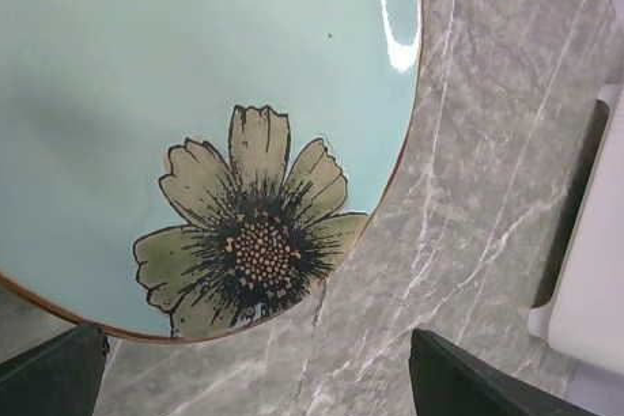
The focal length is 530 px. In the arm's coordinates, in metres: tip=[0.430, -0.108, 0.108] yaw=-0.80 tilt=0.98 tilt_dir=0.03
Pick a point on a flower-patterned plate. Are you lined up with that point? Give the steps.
Flower-patterned plate: pixel (157, 135)
Spot straight below the gripper: (184, 312)
Offset right in the picture: about -0.002 m
Offset up in the picture: about 0.056 m
Picture right, in the arm's axes = (cos(yaw), sin(yaw)) = (cos(-0.80), sin(-0.80)) = (0.697, -0.717)
Picture up, in the arm's axes = (-sin(yaw), cos(yaw)) = (0.717, 0.697)
Move = offset right * picture right + offset up * picture up = -0.002 * (0.697, -0.717) + 0.056 * (0.717, 0.697) = (0.039, 0.040) m
Goal = tip + move = (0.430, -0.108) + (0.039, 0.040) = (0.469, -0.068) m
Distance to move = sqrt(0.039^2 + 0.040^2) = 0.056 m
Lined up (within 0.02 m)? 0.056 >= 0.02, so no
